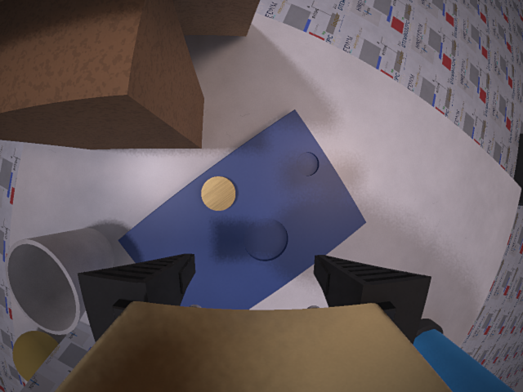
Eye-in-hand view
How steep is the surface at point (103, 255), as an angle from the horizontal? 83 degrees
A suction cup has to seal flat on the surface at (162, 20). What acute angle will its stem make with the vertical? 90 degrees
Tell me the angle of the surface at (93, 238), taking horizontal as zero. 83 degrees
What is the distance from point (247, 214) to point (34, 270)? 0.184 metres
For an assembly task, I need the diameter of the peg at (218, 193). 0.026 metres
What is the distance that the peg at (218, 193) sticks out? 0.007 metres
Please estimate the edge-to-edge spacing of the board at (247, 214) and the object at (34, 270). 0.013 metres
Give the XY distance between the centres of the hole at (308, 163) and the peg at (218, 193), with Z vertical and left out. 0.075 metres
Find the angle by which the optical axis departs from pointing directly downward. 9 degrees
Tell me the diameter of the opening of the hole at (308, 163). 0.019 metres
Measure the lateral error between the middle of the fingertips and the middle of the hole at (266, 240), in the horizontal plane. 0.018 metres
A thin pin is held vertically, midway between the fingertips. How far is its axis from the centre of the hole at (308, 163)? 0.075 metres
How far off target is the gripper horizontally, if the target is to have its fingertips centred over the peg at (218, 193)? 0.039 metres
